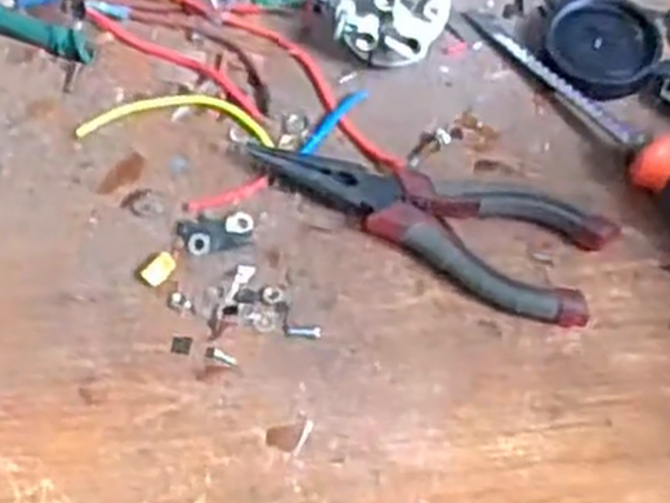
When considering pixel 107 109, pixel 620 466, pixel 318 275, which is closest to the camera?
pixel 620 466

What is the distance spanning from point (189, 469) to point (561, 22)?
0.870 ft

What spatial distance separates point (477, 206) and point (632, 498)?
12.9 centimetres

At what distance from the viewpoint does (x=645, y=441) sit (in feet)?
1.21

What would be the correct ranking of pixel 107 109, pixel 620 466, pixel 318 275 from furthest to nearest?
pixel 107 109 → pixel 318 275 → pixel 620 466

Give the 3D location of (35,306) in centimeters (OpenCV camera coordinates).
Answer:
(-12.6, 2.3, 40.5)

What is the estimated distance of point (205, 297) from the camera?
0.40m

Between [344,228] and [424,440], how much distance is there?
0.10 meters

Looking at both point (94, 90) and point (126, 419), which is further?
point (94, 90)

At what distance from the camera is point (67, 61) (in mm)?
464

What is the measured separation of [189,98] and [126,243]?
0.08m

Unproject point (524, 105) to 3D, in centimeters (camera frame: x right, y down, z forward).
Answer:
(8.7, -6.7, 44.4)

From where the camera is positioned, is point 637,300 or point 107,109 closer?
point 637,300

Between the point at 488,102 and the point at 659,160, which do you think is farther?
the point at 488,102

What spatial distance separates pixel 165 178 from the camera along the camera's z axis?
43.3cm

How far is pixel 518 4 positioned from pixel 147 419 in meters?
0.27

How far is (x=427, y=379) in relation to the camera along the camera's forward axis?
1.260ft

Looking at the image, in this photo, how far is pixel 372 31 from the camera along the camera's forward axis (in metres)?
0.44

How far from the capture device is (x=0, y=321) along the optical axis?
0.40 meters

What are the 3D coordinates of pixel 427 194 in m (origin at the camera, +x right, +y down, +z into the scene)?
(0.039, -0.024, 0.408)

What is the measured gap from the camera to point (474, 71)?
45.7cm

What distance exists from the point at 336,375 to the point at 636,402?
0.12 m

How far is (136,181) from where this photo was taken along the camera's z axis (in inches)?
17.05
